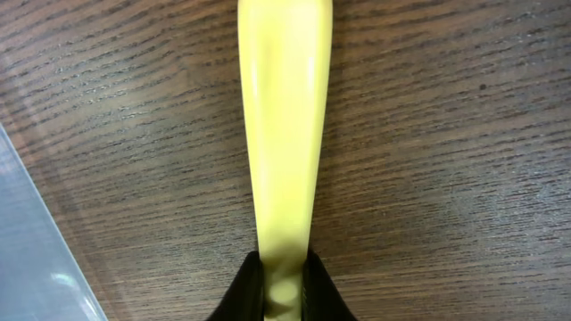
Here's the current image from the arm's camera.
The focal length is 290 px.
Range to the spot at pixel 118,39?
Options: 3 inches | 2 inches | 5 inches
3 inches
Please tell me the depth of the spot at pixel 462,104 as seen from the camera.
Options: 3 inches | 2 inches | 1 inch
3 inches
So how far away from us is the spot at pixel 529,125 in this picture?
Options: 3 inches | 1 inch
3 inches
Please verify whether the lens is less than 1.7 inches from the spot at pixel 218,33.
Options: No | Yes
No
what is distance of the spot at pixel 504,123 to the camera
Options: 2 inches | 3 inches
3 inches
Could you estimate how far the spot at pixel 505,208 is from the camera?
Options: 3 inches | 2 inches
3 inches
What is the distance between the camera and the spot at pixel 409,119?
Options: 3 inches | 1 inch | 2 inches
3 inches
